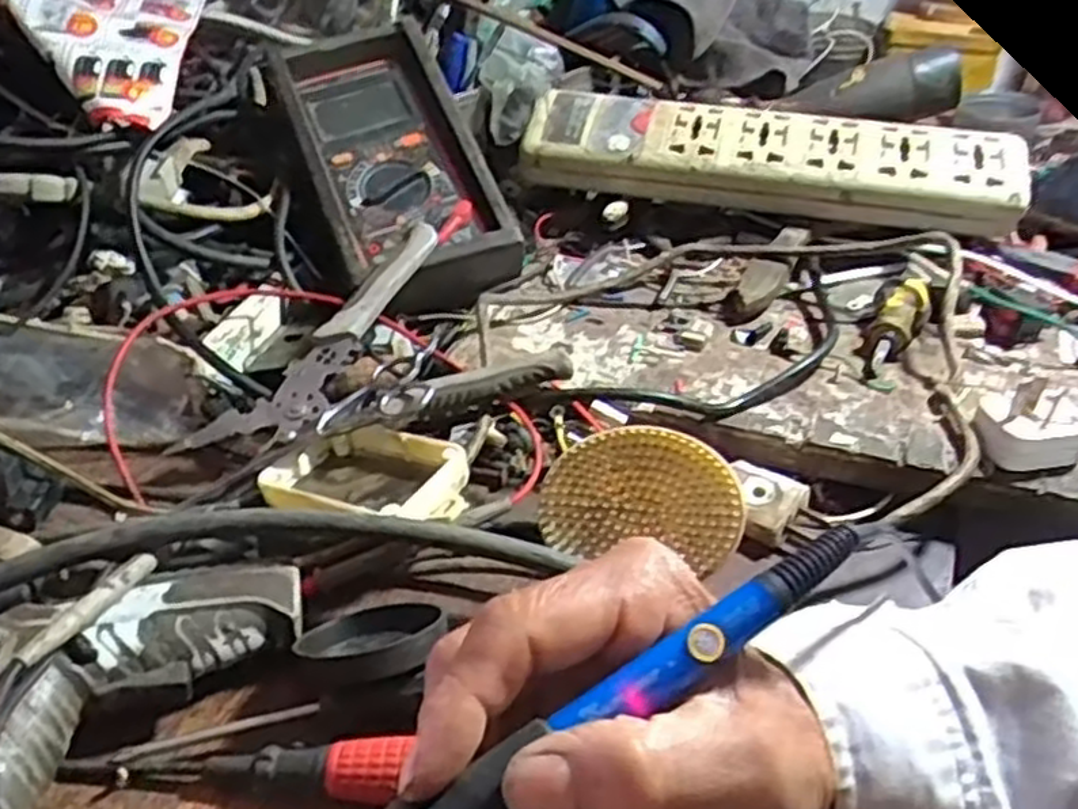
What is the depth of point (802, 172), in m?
0.656
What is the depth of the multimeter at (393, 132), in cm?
61.1
